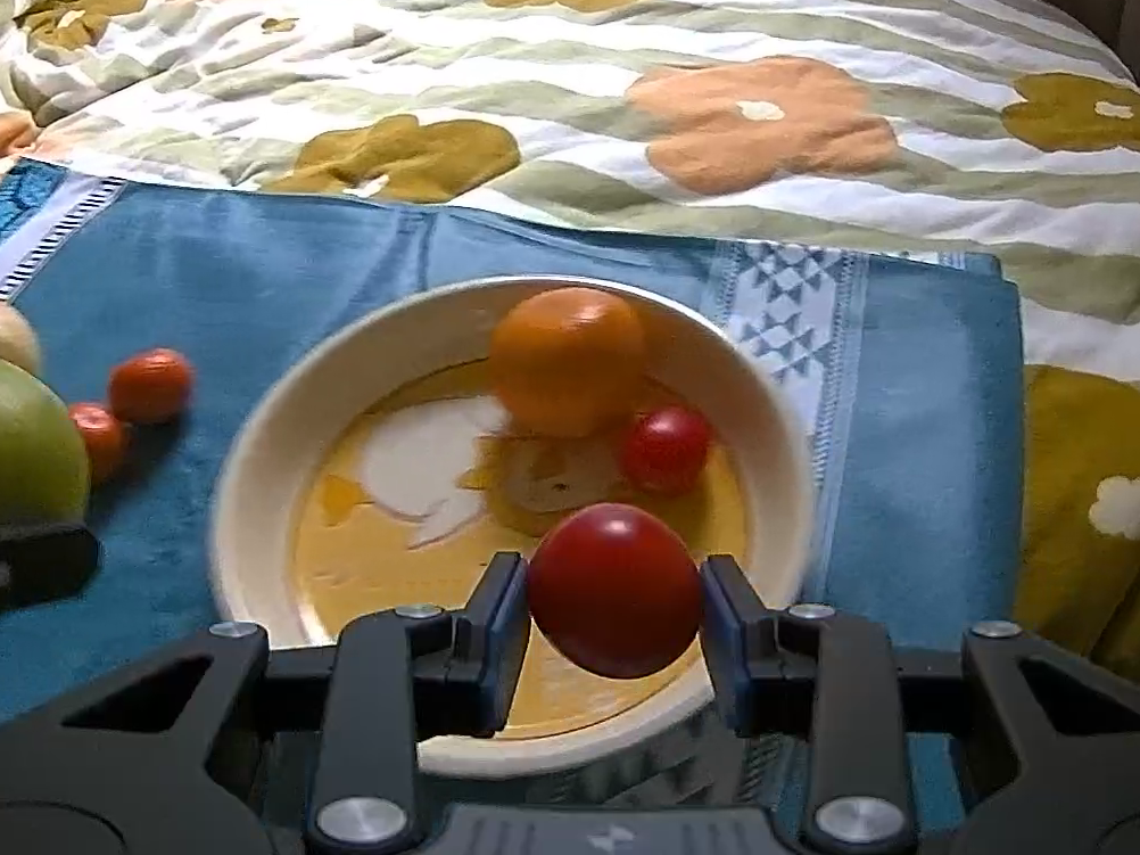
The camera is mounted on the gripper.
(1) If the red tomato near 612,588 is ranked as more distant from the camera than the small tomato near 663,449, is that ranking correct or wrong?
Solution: Wrong
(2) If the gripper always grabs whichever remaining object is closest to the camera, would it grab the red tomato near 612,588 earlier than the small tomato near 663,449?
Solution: Yes
